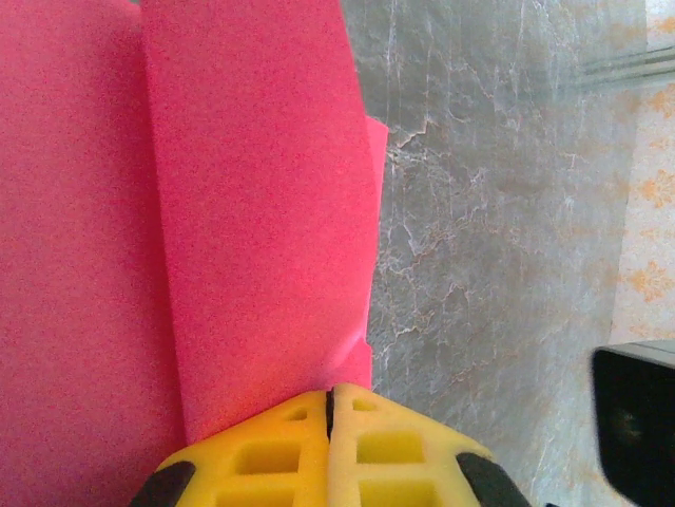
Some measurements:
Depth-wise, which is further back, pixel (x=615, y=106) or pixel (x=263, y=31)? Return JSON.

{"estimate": "pixel (x=615, y=106)"}

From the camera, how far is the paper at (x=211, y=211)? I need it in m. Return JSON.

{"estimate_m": 0.068}

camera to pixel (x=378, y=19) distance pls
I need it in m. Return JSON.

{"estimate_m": 0.104}

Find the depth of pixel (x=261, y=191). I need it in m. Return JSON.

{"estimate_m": 0.074}

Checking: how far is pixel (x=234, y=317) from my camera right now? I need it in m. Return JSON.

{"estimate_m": 0.073}

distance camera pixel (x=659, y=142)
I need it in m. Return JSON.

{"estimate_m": 0.612}

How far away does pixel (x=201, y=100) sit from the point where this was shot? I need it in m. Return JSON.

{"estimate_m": 0.064}

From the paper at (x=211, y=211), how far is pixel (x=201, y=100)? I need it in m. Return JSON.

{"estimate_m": 0.017}

